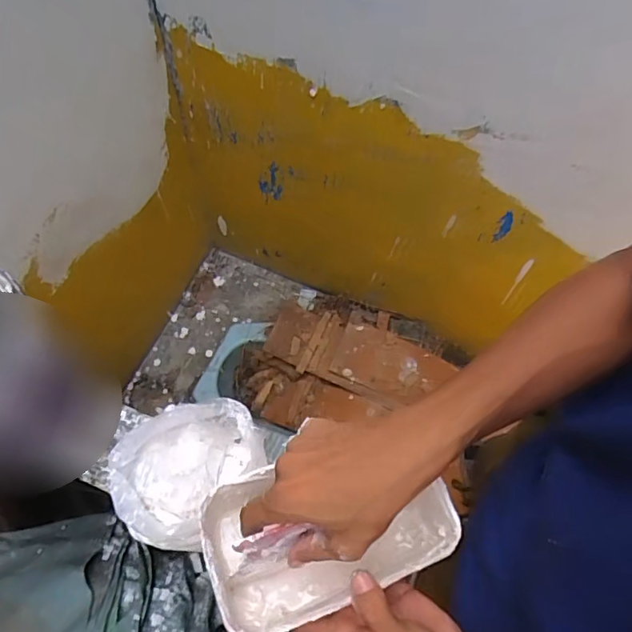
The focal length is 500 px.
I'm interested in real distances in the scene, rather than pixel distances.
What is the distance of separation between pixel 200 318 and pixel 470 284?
75.9 centimetres

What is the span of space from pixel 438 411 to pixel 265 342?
1.082 m

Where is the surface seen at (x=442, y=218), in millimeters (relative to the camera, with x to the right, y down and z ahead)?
(268, -206, 1057)

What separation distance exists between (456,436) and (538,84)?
0.609 metres

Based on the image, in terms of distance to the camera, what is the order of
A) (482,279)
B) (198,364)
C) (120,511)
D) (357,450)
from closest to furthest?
(357,450) → (120,511) → (482,279) → (198,364)

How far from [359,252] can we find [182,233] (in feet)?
1.653

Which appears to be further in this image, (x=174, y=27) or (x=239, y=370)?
(x=239, y=370)

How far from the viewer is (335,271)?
54.80 inches

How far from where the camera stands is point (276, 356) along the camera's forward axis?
1.387 meters

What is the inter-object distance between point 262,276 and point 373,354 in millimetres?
420

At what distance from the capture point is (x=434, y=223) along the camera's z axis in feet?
3.570

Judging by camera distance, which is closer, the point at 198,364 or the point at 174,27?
the point at 174,27

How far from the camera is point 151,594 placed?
2.572 ft

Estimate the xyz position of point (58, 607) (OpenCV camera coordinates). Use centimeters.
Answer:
(-38.0, 43.1, 73.9)

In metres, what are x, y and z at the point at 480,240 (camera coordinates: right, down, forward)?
(0.344, -0.158, 1.044)

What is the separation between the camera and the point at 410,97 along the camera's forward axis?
32.75 inches

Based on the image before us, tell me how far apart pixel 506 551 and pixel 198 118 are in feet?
3.186

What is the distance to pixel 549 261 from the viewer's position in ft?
3.281

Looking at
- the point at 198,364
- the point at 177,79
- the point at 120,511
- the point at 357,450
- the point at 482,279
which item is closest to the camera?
the point at 357,450

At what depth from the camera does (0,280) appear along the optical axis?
1.527ft

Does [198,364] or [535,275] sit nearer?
[535,275]

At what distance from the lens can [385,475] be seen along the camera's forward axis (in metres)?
0.313

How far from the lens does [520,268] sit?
1.046 meters
